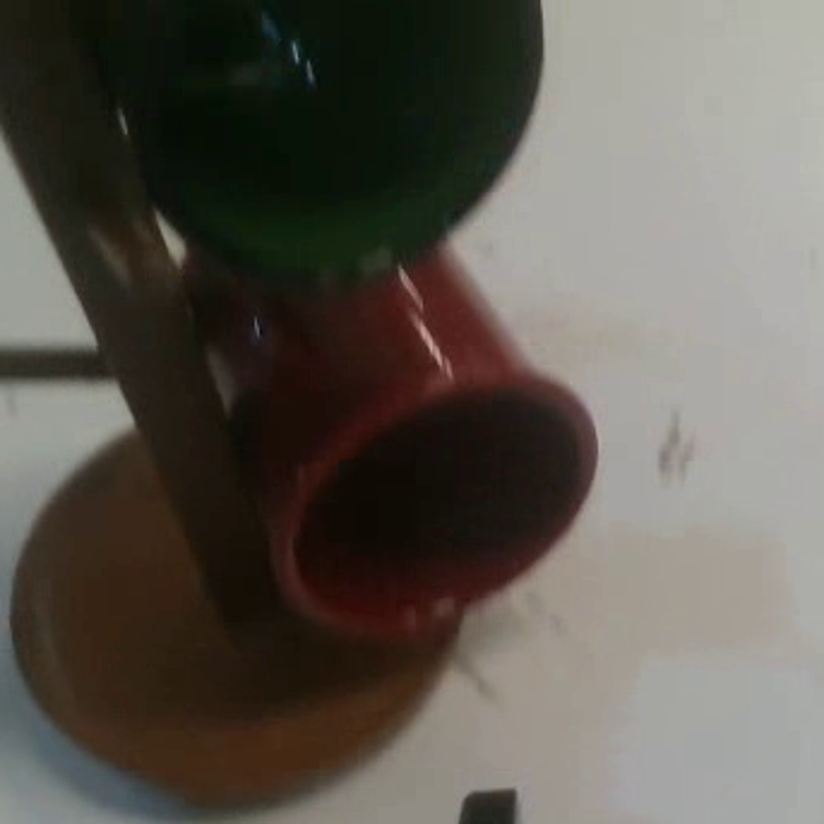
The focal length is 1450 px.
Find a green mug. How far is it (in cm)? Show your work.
Position in the image: (315, 138)
Edge pixels: (133, 141), (520, 141)
Size in pixels = 520 - 133 = 387 px
Real size ≈ 8.3 cm
Depth = focal length · real size / size in pixels = 1450 · 8.3 / 387 = 31.1 cm
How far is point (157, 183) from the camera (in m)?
0.299
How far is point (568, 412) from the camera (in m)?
0.407
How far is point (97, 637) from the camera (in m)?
0.465
